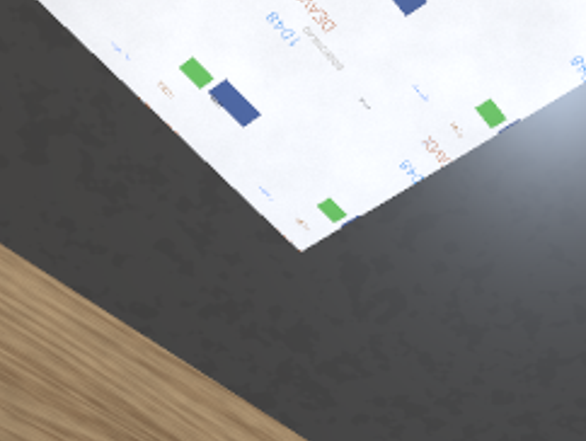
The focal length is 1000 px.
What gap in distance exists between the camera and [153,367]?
149.5 centimetres

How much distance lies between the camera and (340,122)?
359 millimetres

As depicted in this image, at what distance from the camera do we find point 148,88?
0.360m

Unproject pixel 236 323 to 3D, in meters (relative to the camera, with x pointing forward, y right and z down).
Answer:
(0.425, -0.024, 0.043)

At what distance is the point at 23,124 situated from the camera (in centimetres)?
37.5

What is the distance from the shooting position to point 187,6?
0.339 metres

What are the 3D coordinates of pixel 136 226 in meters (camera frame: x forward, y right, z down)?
(0.399, -0.060, 0.003)

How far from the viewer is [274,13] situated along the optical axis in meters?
0.336

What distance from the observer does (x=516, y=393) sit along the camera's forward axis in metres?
0.434

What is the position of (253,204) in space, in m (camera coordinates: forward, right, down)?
(0.386, -0.015, -0.006)

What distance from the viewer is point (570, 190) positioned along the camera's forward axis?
36.5 cm

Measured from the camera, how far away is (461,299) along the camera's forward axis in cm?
40.4
